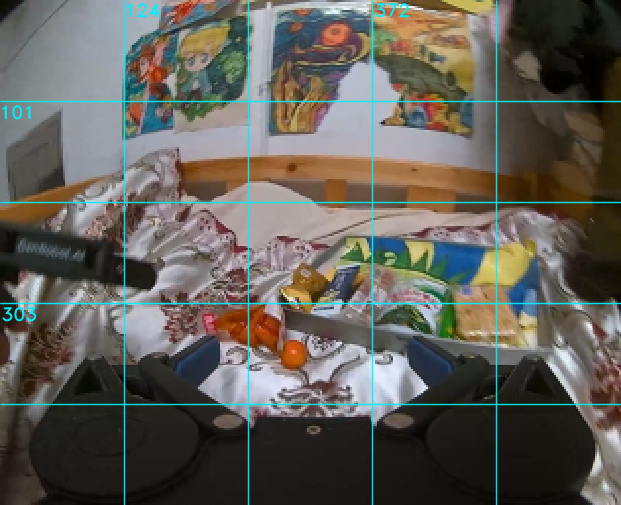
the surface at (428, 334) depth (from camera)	31.6 cm
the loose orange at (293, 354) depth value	31.8 cm
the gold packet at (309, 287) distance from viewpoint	43.1 cm
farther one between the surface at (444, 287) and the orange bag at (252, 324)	the surface at (444, 287)
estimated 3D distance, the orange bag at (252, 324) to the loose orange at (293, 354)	6.8 cm
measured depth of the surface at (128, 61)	67.0 cm
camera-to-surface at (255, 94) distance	67.0 cm
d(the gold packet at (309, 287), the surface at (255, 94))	56.9 cm
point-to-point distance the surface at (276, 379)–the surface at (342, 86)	67.8 cm
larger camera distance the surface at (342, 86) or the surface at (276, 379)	the surface at (342, 86)
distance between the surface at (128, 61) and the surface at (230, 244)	84.9 cm
